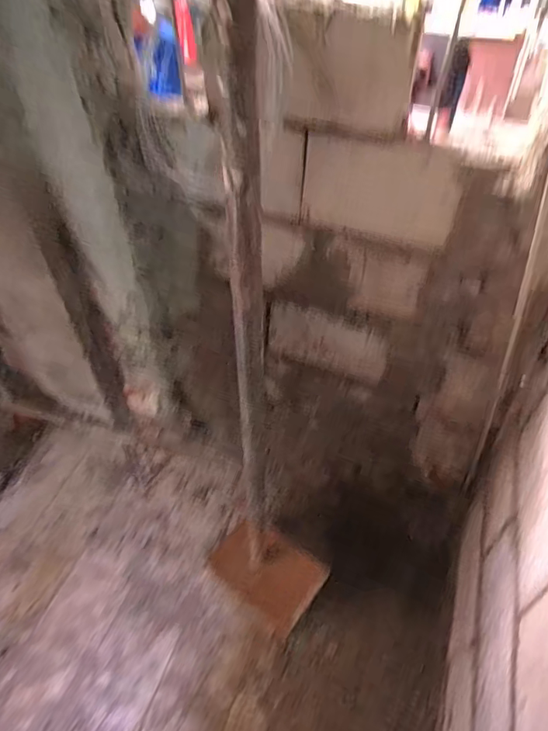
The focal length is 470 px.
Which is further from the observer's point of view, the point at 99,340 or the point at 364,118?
the point at 99,340

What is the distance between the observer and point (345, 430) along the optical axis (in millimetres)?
1565

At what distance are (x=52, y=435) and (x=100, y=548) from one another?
48.4 centimetres

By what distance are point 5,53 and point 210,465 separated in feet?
4.176

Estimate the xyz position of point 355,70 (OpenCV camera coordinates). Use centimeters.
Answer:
(14.5, -52.4, 83.4)

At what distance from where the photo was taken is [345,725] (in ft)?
3.875

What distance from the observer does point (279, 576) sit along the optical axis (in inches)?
53.42

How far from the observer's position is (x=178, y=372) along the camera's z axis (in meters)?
1.649

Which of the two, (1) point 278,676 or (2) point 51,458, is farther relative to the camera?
(2) point 51,458

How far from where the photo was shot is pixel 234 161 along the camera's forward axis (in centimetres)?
49.8

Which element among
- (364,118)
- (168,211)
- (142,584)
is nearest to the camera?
(364,118)

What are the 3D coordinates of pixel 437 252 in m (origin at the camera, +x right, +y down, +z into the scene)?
(0.354, -0.245, 1.019)

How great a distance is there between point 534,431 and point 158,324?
3.479 ft

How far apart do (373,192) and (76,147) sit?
30.16 inches

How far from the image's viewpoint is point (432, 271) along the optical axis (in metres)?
1.059

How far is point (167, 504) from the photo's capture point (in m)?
1.596

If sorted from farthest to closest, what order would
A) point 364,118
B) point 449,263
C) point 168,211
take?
point 168,211 → point 449,263 → point 364,118

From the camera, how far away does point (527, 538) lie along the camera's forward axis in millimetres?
861

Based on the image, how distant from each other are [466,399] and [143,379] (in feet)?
3.550

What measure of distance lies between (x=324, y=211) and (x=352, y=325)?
31.6cm

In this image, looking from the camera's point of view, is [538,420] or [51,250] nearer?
[538,420]

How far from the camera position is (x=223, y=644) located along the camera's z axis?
4.269 feet

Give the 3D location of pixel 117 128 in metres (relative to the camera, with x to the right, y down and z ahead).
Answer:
(-0.349, -0.528, 1.048)
